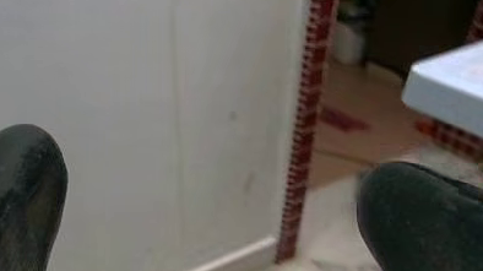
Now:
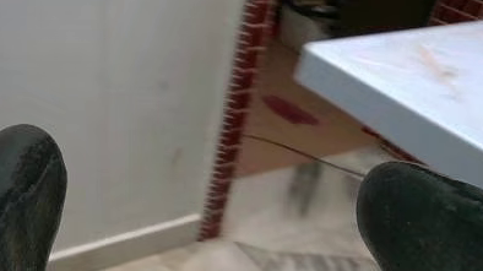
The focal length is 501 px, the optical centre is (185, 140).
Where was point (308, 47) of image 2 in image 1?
[414, 67]
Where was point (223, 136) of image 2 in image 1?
[293, 157]
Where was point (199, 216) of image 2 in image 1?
[275, 239]
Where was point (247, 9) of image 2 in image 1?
[308, 29]
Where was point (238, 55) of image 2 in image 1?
[302, 76]
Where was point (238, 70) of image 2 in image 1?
[302, 90]
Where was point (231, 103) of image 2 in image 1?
[298, 123]
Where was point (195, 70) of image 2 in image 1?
[263, 96]
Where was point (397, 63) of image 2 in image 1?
out of view
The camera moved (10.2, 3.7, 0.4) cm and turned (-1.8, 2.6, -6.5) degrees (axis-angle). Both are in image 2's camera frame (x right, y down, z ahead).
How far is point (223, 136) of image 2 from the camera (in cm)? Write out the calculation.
Match in image 1: (293, 157)
Lens distortion: small
Without the rotation = (293, 157) rotated by (1.8, -2.6, 6.5) degrees = (268, 152)
Disparity in x = 268 − 223 = 45 px
Pixels from centre = 268 − 185 = 83 px
Depth = (focal length × move right − pixels from centre × move ahead) ÷ disparity = (501 × 10.2 − 83 × 0.4) ÷ 45 = (5110.2 − 33.2) ÷ 45 = 5077 ÷ 45 = 112.8 cm
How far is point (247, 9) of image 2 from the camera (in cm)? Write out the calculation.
Match in image 1: (308, 29)
Lens distortion: small
Without the rotation = (308, 29) rotated by (1.8, -2.6, 6.5) degrees = (298, 27)
Disparity in x = 298 − 247 = 51 px
Pixels from centre = 298 − 185 = 113 px
Depth = (focal length × move right − pixels from centre × move ahead) ÷ disparity = (501 × 10.2 − 113 × 0.4) ÷ 51 = (5110.2 − 45.2) ÷ 51 = 5065 ÷ 51 = 99.3 cm
